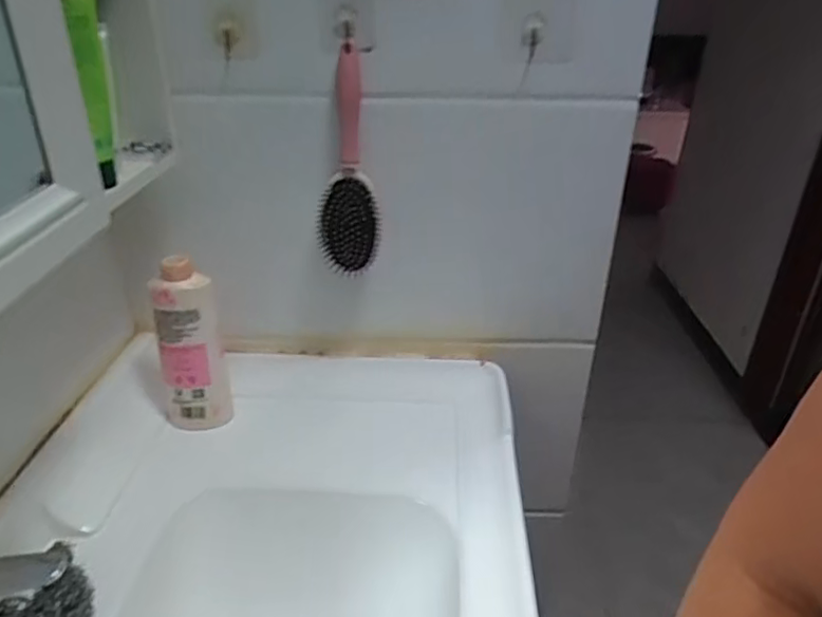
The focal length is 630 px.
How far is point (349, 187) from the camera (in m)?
0.616
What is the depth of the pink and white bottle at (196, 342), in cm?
67.0
